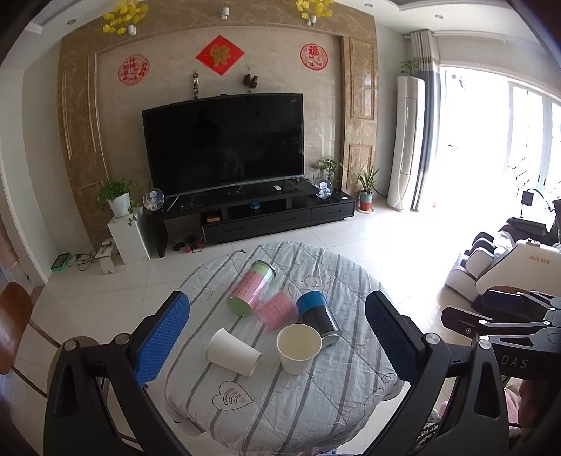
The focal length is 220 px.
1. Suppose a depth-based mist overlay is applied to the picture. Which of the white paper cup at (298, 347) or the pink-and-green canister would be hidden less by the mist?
the white paper cup
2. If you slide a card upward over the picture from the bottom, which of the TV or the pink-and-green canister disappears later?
the TV
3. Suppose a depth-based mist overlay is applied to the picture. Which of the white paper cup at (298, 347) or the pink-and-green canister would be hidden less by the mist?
the white paper cup
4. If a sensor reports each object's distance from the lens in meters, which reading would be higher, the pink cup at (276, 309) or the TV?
the TV
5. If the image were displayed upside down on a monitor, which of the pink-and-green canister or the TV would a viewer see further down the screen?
the TV
